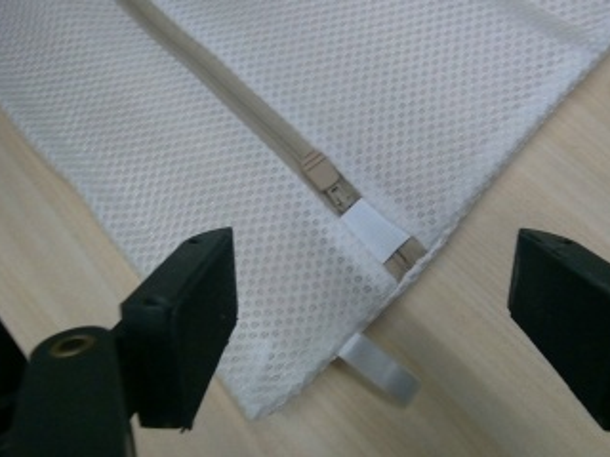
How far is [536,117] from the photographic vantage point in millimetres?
161

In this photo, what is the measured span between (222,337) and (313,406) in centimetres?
7.8

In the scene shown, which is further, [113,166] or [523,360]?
[113,166]

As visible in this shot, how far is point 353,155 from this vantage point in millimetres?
171

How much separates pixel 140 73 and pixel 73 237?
81 millimetres

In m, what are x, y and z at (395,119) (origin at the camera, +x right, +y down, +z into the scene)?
(0.038, -0.046, 0.172)

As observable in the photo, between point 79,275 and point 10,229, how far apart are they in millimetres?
42

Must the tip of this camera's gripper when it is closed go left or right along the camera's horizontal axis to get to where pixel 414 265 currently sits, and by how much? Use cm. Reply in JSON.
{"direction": "right", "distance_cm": 2.5}

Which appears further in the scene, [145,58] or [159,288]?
[145,58]

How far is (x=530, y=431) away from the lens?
0.137m

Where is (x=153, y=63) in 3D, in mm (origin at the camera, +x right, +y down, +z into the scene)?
(-70, -77, 199)

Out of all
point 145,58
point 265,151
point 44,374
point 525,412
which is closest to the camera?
point 44,374

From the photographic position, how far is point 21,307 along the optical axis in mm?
182

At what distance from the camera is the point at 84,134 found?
197 millimetres

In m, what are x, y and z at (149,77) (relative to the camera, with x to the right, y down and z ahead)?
(-0.072, -0.070, 0.198)

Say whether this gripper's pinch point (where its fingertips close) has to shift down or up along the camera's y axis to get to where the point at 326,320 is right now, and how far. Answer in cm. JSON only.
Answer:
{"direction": "down", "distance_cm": 2.9}

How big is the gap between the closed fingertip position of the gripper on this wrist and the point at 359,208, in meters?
0.056

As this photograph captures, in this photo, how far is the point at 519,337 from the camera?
0.144 m

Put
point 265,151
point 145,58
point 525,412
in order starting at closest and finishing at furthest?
point 525,412
point 265,151
point 145,58

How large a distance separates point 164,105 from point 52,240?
7.6 cm

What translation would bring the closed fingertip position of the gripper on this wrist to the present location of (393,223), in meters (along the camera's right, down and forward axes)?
(0.018, -0.008, 0.050)

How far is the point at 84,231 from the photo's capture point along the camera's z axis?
18.5 cm

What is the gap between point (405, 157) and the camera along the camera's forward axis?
0.550 ft

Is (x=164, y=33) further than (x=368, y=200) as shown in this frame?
Yes

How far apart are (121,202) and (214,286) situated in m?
0.121

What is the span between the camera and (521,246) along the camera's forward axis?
0.293 ft

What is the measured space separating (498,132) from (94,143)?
0.176 m
